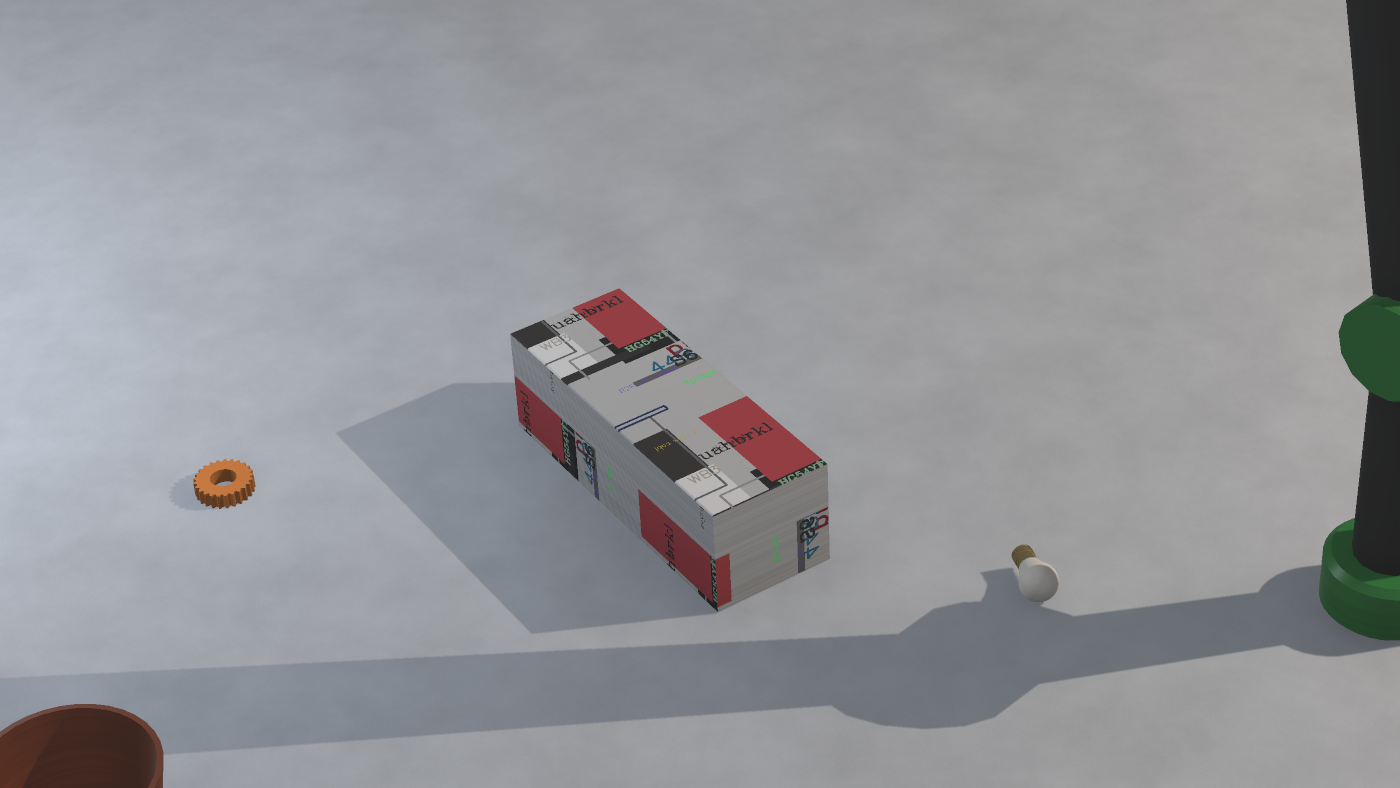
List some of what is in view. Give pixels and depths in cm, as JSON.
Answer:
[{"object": "bulb", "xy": [1034, 575], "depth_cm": 160.7}, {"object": "box", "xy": [672, 448], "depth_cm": 163.0}]

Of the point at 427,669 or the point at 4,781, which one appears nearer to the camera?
the point at 4,781

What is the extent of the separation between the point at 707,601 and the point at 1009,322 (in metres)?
0.30

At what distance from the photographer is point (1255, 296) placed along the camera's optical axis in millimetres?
1832

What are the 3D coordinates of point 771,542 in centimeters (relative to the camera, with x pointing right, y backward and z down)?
(3.8, -162.0, 7.9)

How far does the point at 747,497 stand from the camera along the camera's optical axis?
5.230ft

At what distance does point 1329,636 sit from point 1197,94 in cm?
53.7

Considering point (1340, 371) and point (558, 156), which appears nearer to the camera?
point (1340, 371)

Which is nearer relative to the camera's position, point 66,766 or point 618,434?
point 66,766

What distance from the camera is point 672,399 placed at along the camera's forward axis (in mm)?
1665

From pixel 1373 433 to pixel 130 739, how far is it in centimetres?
63.0

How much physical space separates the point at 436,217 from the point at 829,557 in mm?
422

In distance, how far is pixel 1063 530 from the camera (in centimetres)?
166.6

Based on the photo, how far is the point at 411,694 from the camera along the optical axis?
1583 millimetres

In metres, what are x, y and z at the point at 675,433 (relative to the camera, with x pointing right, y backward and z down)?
(-0.013, -1.640, 0.021)

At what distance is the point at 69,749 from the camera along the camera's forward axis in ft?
4.84

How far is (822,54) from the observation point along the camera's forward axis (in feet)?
6.82

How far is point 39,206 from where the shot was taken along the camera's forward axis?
77.54 inches
